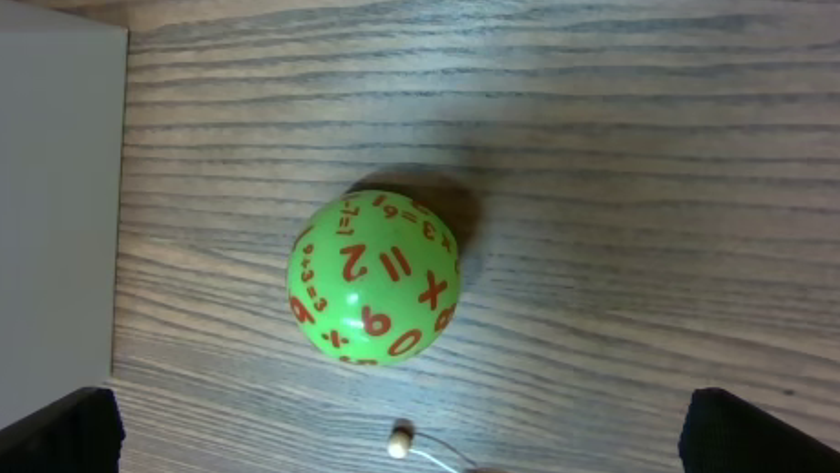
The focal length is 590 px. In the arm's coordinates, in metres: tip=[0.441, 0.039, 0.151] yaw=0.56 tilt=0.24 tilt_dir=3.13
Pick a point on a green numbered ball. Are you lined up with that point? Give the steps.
Green numbered ball: at (375, 247)
Going straight down, the gripper lands at: (471, 180)
Offset right in the image ≈ -0.027 m
Offset up in the image ≈ -0.010 m
Image right, in the arm's axes = (cos(yaw), sin(yaw)) = (cos(0.56), sin(0.56)) = (0.847, 0.531)
Image up, in the arm's axes = (-sin(yaw), cos(yaw)) = (-0.531, 0.847)
Move = offset right × image right + offset up × image up = -0.027 × (0.847, 0.531) + (-0.010) × (-0.531, 0.847) = (-0.018, -0.023) m
New position = tip + move = (0.441, 0.039) + (-0.018, -0.023) = (0.423, 0.016) m
Distance to move = √((-0.018)² + (-0.023)²) = 0.029 m
Lined up (within 0.02 m)? 0.029 ≥ 0.02, so no
